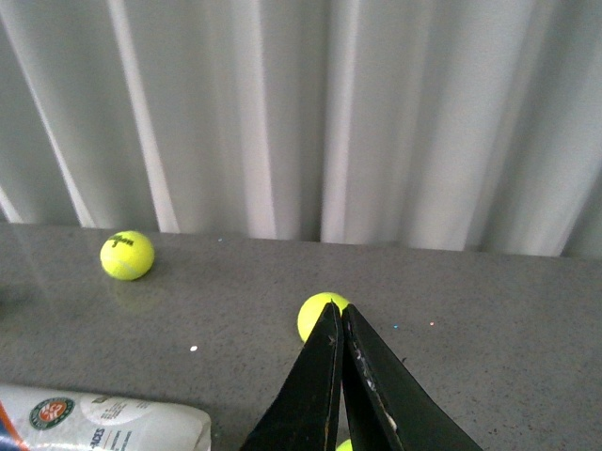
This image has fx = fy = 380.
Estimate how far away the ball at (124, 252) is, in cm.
50.7
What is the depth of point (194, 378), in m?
0.406
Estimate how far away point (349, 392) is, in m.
0.085
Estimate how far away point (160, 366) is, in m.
0.418
